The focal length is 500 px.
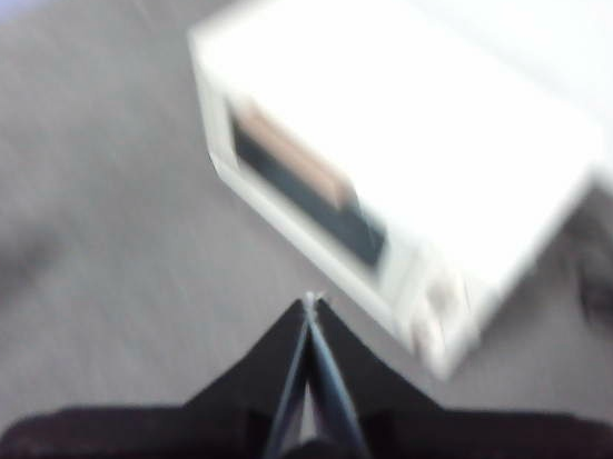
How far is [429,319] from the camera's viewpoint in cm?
47.9

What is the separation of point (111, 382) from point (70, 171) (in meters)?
0.29

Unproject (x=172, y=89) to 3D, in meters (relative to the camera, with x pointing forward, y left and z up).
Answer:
(0.762, 0.203, 0.214)

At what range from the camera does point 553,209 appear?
0.43m

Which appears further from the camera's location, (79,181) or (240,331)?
(79,181)

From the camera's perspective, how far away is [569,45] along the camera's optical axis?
63.4 cm

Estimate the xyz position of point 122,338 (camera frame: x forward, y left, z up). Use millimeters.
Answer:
(546, 197, -117)

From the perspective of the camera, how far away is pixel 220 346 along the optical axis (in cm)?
55.1

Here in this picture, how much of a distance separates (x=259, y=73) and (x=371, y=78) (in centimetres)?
11.2

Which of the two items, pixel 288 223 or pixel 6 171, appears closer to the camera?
pixel 288 223

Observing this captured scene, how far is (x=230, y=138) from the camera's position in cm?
57.4

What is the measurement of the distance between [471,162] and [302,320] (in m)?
0.38

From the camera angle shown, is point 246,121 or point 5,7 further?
point 5,7

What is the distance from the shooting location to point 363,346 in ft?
0.34

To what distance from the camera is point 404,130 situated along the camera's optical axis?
0.47m

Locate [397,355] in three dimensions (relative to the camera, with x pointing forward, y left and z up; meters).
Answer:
(0.564, -0.102, -0.140)

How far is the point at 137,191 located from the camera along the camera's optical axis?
65.4cm

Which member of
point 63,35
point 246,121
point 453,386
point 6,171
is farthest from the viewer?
point 63,35

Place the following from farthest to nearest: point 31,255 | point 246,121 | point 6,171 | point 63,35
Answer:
point 63,35
point 6,171
point 31,255
point 246,121

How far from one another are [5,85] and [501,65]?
2.370 ft

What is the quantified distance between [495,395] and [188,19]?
0.74 m

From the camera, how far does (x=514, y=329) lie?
1.933ft

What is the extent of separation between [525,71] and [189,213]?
50.2cm
